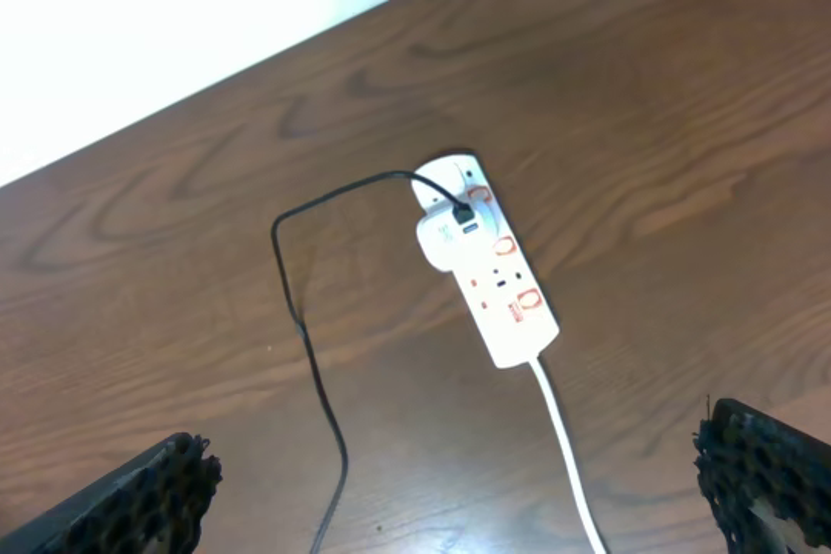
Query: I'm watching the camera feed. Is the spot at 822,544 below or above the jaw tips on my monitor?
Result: below
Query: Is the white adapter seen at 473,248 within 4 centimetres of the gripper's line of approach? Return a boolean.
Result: false
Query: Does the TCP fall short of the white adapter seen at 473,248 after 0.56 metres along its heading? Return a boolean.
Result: false
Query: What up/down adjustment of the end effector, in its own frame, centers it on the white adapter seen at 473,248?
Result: 9.3 centimetres down
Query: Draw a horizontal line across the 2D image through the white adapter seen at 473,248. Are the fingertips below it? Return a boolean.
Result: true
